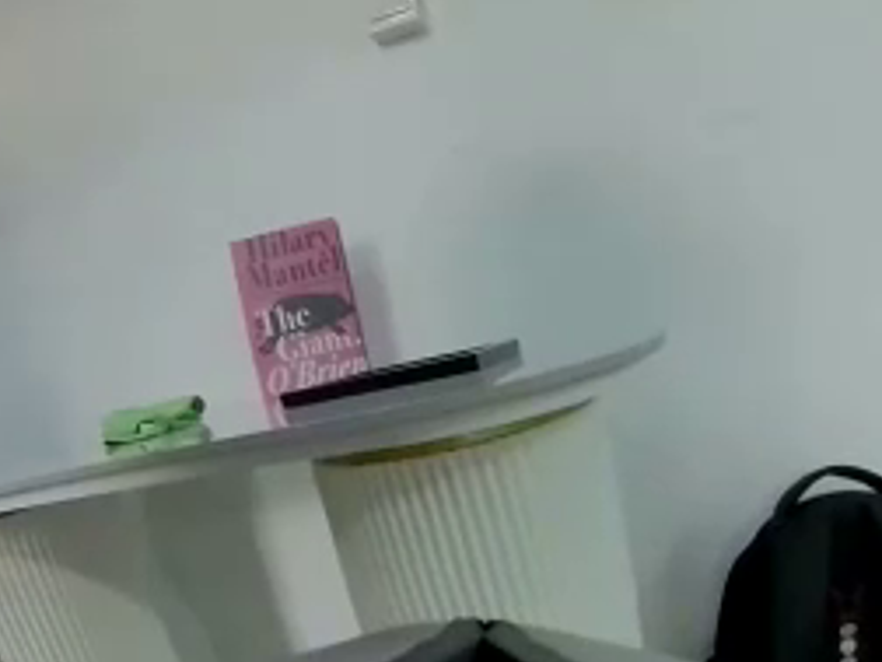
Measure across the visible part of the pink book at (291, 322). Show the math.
Real span ≈ 16.3 cm
Edge pixels: (246, 334), (355, 307)
Apparent span = √((355 - 246)² + (334 - 307)²) = 112 px
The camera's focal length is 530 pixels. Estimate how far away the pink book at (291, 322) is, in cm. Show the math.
Depth = focal length × real span / apparent span = 530 × 16.3 / 112 = 77.1 cm
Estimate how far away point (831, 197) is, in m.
0.69
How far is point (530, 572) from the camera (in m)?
0.38
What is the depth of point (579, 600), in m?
0.40
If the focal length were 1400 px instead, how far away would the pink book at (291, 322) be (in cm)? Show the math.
Depth = focal length × real span / apparent span = 1400 × 16.3 / 112 = 203.8 cm
